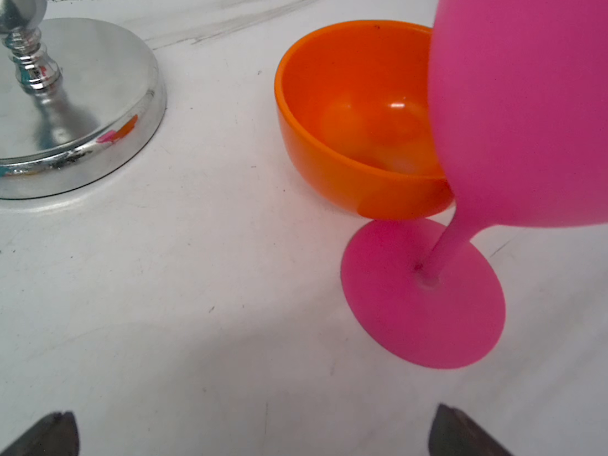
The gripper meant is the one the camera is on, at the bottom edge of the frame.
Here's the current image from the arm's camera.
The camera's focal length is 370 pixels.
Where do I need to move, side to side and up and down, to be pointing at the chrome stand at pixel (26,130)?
Just 0.127 m to the left and 0.037 m up.
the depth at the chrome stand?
Roughly 0.208 m from the viewpoint.
